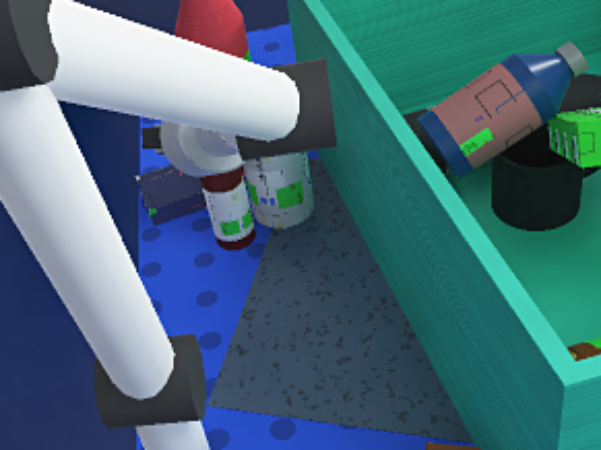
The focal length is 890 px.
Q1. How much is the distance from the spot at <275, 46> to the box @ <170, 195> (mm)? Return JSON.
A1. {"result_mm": 360}

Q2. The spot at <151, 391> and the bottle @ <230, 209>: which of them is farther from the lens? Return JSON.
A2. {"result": "bottle @ <230, 209>"}

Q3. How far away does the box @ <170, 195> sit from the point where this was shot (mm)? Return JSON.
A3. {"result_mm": 1022}

